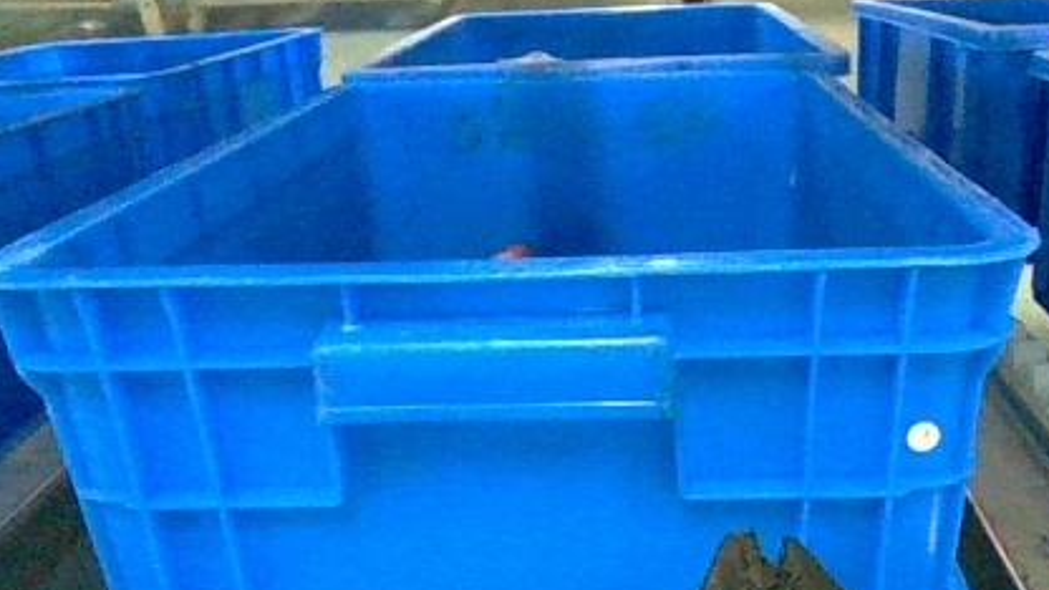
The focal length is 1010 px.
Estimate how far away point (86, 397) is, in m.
0.310
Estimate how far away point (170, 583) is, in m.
0.334
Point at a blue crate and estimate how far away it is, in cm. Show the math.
Location: (369, 447)
Edge pixels: (45, 400), (1000, 346)
Size in pixels = sqrt((1000 - 45)^2 + (400 - 346)^2) = 957 px
Real size ≈ 29.2 cm
Depth = focal length * real size / size in pixels = 1010 * 29.2 / 957 = 30.8 cm
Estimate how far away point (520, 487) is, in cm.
31.8
